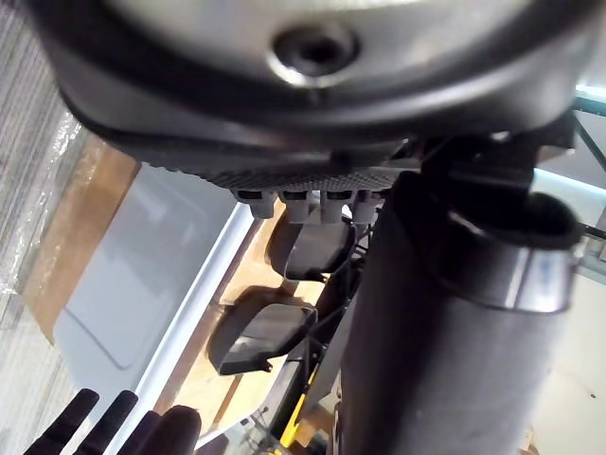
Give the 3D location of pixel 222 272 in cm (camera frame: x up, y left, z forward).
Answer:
(-4.5, 13.9, 42.5)

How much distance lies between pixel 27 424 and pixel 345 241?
106.9 cm

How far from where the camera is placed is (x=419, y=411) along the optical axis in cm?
4.7

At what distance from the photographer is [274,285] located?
20.00 inches

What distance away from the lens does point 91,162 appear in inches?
24.97

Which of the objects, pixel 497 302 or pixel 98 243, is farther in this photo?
pixel 98 243

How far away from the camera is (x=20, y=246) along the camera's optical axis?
62.1 cm

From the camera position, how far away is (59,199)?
2.121 ft

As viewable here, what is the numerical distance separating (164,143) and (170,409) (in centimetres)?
13.8

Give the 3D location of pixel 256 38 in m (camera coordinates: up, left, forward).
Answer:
(0.030, 0.009, 0.041)

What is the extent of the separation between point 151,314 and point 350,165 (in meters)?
0.525

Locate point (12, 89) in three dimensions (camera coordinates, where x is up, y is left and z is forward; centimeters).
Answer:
(28.3, 55.9, 50.4)

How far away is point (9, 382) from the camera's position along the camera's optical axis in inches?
28.15

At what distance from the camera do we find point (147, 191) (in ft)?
1.786

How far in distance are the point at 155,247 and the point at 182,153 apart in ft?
1.690

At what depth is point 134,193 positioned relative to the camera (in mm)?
567

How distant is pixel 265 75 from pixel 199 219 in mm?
448

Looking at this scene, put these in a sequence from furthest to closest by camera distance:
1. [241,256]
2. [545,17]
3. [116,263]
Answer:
[116,263]
[241,256]
[545,17]

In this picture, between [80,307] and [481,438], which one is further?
[80,307]

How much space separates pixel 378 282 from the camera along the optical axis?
53mm

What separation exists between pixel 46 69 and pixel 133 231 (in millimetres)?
356

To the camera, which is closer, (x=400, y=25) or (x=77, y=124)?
(x=400, y=25)

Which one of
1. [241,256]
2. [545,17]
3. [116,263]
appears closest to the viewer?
[545,17]
